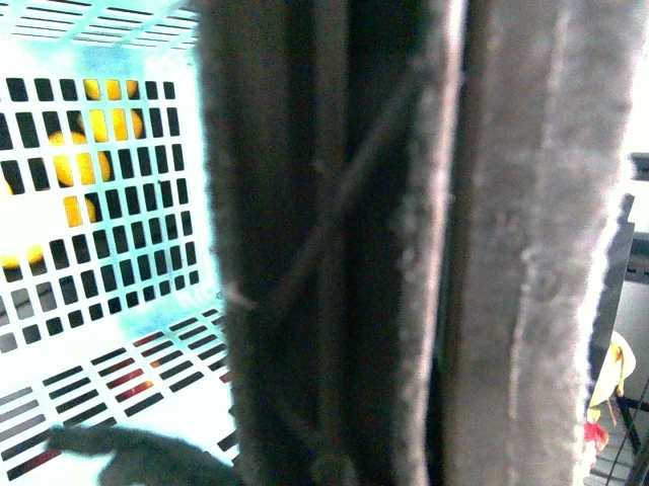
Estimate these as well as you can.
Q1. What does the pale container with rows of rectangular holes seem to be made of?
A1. It seems to be made of plastic.

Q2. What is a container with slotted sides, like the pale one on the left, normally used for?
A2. It is normally used for holding, storing or carrying things.

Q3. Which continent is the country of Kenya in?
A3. Kenya is in Africa.

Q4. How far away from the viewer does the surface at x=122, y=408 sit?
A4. Approx. 10.3 inches

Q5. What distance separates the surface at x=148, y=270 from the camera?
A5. Approx. 12.9 inches

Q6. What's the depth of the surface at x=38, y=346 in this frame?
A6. Approx. 11.1 inches

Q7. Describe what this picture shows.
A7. A dark, worn-edged object very close to the camera blocks the middle of the view, with a pale slotted container on the left and yellow things visible through its holes.

